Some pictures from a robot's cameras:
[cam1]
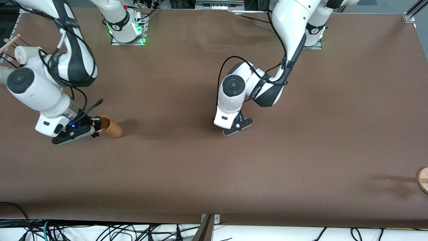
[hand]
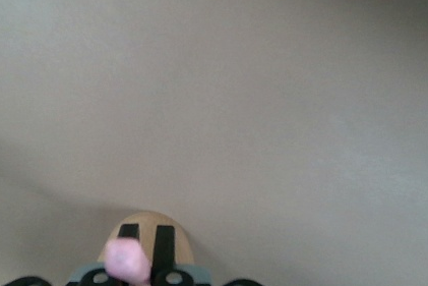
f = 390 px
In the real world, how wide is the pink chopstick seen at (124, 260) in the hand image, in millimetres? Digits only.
15
